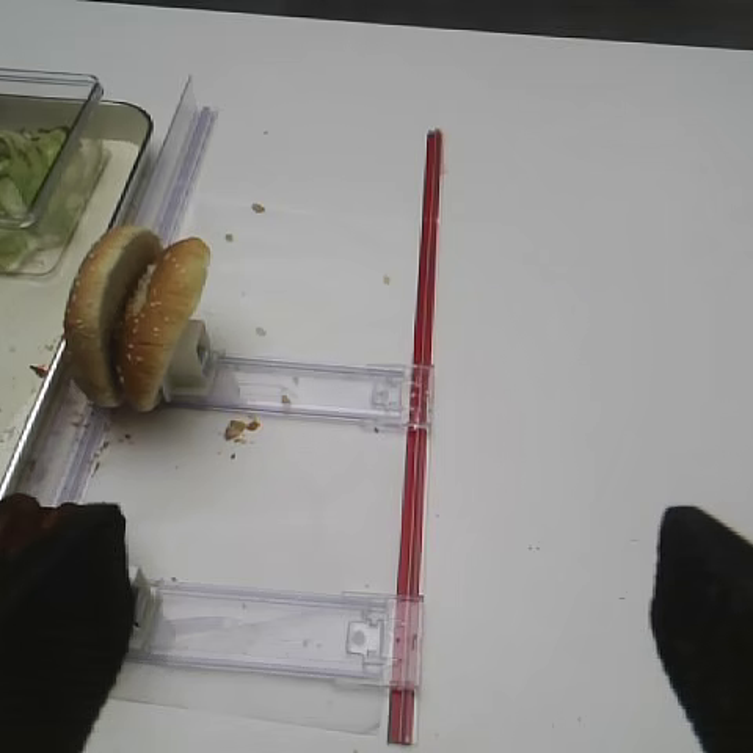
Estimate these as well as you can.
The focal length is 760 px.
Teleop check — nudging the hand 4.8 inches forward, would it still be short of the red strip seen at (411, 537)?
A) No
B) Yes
B
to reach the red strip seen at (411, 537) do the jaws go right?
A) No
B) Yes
B
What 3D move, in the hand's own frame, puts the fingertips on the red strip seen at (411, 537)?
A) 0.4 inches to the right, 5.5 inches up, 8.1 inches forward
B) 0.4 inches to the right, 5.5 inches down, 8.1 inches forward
B
